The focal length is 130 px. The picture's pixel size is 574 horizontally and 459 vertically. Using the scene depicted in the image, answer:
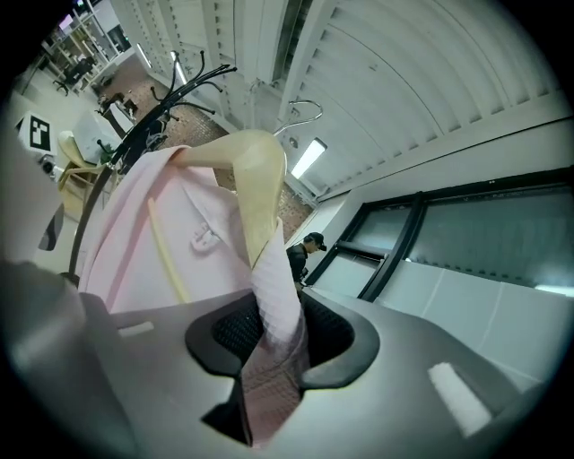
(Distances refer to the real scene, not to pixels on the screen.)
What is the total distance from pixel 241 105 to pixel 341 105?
2.318 meters

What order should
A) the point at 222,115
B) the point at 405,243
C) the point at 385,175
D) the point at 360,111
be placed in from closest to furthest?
the point at 405,243 → the point at 360,111 → the point at 385,175 → the point at 222,115

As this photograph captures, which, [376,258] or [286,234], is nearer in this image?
[376,258]

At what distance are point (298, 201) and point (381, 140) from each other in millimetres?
2212

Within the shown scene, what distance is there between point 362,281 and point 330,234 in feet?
2.904

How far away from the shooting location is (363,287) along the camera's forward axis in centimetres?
108.4

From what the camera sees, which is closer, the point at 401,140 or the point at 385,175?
the point at 401,140

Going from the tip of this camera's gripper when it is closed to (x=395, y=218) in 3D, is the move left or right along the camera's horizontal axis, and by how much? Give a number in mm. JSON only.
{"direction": "right", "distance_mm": 1353}

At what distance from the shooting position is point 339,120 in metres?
1.444

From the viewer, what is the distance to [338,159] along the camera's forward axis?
2043 millimetres

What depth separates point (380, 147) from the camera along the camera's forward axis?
1356 mm

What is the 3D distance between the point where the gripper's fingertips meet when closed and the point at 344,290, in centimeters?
142.7

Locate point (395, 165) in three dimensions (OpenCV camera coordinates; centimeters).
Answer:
(128.1, -69.3, 126.5)

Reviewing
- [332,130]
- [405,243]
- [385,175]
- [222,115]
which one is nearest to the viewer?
[405,243]

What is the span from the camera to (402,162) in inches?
45.72

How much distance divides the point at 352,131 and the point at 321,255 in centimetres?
175.4

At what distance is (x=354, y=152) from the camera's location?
67.45 inches

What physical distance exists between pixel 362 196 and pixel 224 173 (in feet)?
9.623

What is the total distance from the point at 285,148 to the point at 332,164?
3.766 ft

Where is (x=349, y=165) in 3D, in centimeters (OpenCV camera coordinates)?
(103.4, -96.1, 199.1)

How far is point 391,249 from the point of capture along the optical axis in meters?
1.145

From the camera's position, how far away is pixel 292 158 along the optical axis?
2.909 m

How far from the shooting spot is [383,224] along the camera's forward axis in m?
1.526

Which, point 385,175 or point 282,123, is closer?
point 385,175

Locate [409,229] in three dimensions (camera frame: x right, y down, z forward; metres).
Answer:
(1.171, 0.052, 1.026)

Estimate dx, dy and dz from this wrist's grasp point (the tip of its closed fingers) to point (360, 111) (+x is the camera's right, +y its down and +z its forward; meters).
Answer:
(0.852, -1.336, 1.056)

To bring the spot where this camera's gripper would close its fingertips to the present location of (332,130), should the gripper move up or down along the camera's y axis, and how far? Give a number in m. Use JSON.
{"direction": "up", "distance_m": 1.390}
